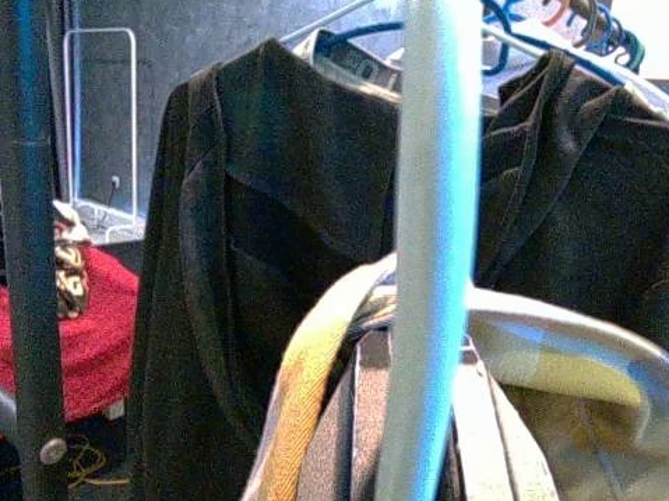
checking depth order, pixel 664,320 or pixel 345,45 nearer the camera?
Pixel 664,320.
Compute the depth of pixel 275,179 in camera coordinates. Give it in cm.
39.4cm.
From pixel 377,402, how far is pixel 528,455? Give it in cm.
2.2cm.
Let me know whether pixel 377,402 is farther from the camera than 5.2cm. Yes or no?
Yes.
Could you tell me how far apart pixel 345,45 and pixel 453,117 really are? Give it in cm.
38.3cm.
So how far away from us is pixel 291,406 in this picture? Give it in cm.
8.6cm.
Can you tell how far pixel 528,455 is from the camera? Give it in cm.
7.2cm.
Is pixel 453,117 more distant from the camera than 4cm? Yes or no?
Yes.
